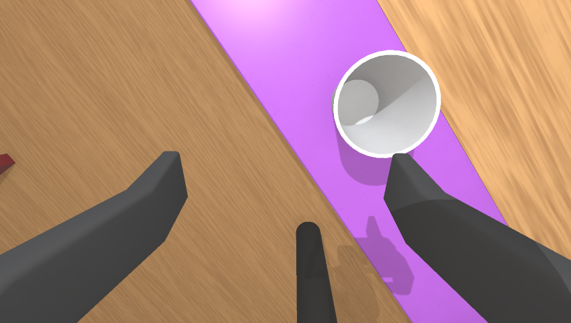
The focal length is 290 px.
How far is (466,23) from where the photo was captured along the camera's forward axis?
294 millimetres

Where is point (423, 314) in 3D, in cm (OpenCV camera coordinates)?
(18.1, 20.1, 37.6)

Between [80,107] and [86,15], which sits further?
[80,107]

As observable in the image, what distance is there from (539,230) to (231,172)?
32.79 inches

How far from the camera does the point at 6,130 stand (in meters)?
1.00

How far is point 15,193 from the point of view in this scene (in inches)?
41.62

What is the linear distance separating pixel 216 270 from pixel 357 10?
3.442ft

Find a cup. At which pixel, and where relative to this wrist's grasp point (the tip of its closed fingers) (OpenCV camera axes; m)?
(386, 103), offset (0.103, -0.065, 0.180)

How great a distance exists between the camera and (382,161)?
0.33 m

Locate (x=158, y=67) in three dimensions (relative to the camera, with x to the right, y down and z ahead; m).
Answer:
(-0.416, -0.308, 0.939)

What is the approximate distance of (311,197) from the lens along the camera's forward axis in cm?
102.4

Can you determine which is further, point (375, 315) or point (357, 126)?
point (375, 315)

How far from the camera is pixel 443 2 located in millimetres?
291

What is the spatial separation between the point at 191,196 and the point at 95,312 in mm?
664

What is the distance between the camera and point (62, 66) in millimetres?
948

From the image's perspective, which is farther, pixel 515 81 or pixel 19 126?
pixel 19 126

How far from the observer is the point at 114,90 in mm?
960

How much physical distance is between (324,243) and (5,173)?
119.6 centimetres
